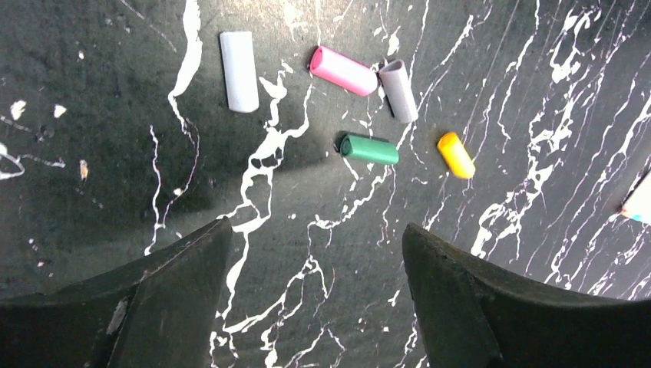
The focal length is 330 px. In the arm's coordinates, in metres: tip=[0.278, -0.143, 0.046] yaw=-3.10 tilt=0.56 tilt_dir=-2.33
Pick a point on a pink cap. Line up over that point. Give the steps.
Pink cap: pixel (333, 67)
Spot straight below the gripper: (290, 195)
Offset right in the image ≈ 0.020 m
Offset up in the image ≈ 0.065 m
Image right, in the arm's axes = (cos(yaw), sin(yaw)) = (cos(-3.10), sin(-3.10)) = (-0.999, -0.042)
Image up, in the arm's axes = (-sin(yaw), cos(yaw)) = (0.042, -0.999)
Move = offset right × image right + offset up × image up = 0.020 × (-0.999, -0.042) + 0.065 × (0.042, -0.999) = (-0.017, -0.066) m
New position = tip + move = (0.278, -0.143) + (-0.017, -0.066) = (0.261, -0.209) m
Distance to move = √((-0.017)² + (-0.066)²) = 0.068 m
Already lined up (within 0.02 m)? 0.068 ≥ 0.02, so no
